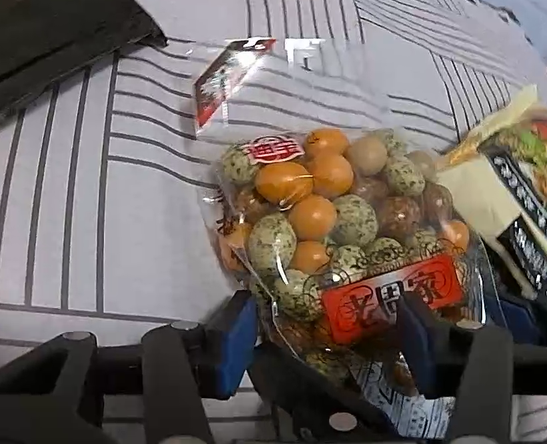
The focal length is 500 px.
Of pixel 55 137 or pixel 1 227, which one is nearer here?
pixel 1 227

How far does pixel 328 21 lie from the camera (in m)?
0.266

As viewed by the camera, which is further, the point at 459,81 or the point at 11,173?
the point at 459,81

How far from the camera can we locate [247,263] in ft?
0.544

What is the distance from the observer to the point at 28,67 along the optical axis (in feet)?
0.493

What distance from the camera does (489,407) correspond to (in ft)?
0.226

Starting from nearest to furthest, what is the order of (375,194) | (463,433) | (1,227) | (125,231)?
(463,433)
(1,227)
(125,231)
(375,194)

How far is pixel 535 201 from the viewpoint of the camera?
22.2 cm

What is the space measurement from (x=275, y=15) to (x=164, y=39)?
75 mm

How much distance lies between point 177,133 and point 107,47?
4.3 centimetres

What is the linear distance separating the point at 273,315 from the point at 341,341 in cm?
2.4

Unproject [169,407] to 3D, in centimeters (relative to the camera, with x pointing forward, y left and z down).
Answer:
(7.4, 1.7, 2.9)

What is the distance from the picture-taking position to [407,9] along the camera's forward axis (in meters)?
0.328

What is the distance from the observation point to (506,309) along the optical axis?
0.565 ft

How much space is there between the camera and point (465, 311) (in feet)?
0.556

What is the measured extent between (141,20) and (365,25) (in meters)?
0.148

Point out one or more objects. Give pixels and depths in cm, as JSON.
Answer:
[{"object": "black packet", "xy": [6, 71], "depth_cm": 14.4}, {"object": "striped bedsheet", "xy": [19, 245], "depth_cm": 13.8}]

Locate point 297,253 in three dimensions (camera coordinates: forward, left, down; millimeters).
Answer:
(163, -8, 10)
